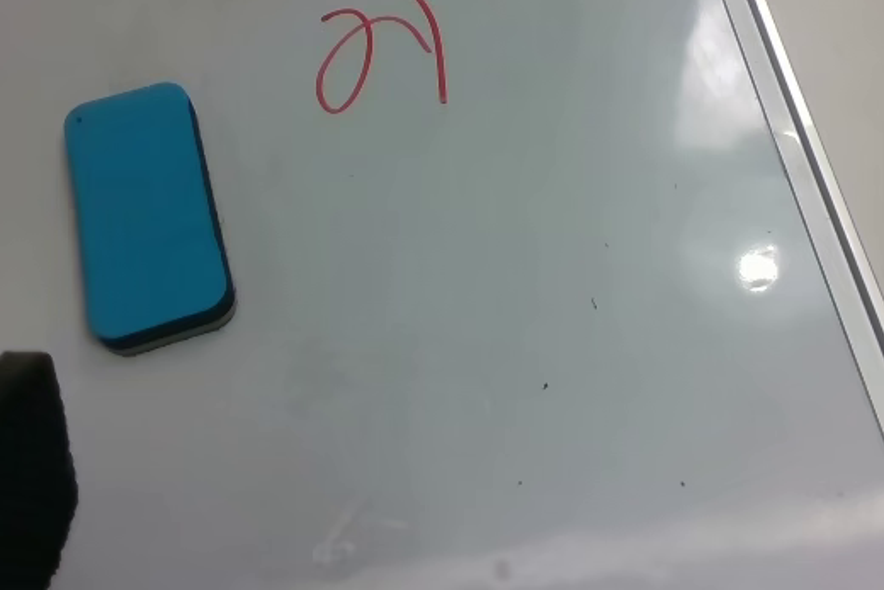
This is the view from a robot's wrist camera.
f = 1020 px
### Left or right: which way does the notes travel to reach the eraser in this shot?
left

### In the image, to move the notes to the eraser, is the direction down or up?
down

